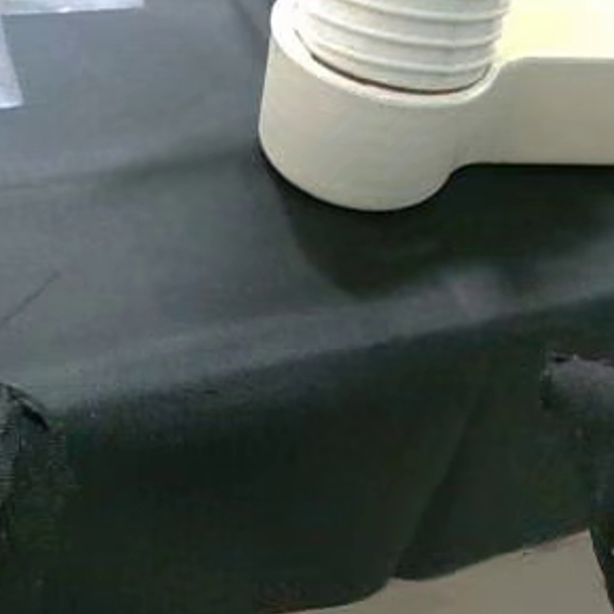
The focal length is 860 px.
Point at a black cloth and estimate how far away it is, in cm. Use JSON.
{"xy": [286, 380], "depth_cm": 20.2}
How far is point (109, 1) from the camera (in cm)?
28.7
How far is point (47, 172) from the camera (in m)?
0.231
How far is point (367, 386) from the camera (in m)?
0.209
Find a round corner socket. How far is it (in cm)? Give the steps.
Position in the image: (358, 145)
Opposite edges: (266, 74), (468, 158)
Span in the image = sqrt((468 - 266)**2 + (158 - 74)**2) = 219 px
True span ~ 6.1 cm
Distance = focal length * true span / span in the image = 860 * 6.1 / 219 = 24.0 cm
